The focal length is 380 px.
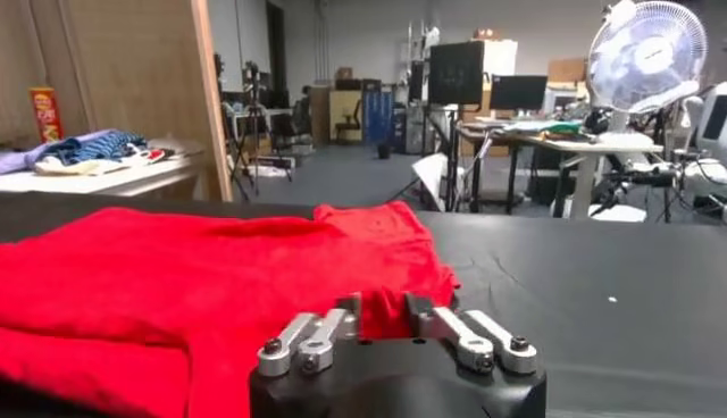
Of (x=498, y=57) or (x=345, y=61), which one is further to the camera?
(x=345, y=61)

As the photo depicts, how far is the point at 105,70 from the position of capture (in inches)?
54.79

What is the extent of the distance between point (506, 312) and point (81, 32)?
171.6 centimetres

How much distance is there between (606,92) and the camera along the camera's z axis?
1.313 m

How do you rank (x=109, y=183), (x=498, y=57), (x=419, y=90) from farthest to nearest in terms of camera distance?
(x=498, y=57) > (x=419, y=90) > (x=109, y=183)

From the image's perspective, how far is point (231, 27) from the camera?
6309 mm

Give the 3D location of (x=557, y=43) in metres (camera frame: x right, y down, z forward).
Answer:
(3.528, -3.149, 6.808)

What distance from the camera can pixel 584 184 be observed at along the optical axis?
4.845 feet

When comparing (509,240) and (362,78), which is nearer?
(509,240)

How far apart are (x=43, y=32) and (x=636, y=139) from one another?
2.415m

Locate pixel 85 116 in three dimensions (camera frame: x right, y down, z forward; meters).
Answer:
(-1.079, -0.382, 1.430)

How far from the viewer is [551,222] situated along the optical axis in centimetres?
52.6

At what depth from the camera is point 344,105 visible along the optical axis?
7.729 meters

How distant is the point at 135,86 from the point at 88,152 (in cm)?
62.1

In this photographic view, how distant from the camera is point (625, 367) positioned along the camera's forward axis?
25.2 centimetres

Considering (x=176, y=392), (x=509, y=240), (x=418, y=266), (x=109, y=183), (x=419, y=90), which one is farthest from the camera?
(x=419, y=90)

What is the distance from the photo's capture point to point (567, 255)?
0.423m

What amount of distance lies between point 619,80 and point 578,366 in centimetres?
137.7

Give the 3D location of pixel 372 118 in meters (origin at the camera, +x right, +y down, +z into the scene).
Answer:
(0.143, -1.989, 7.711)

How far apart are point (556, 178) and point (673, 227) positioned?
3374 millimetres

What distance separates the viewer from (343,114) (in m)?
7.782

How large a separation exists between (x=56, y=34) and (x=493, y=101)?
136.10 inches

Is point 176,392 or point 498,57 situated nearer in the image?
point 176,392
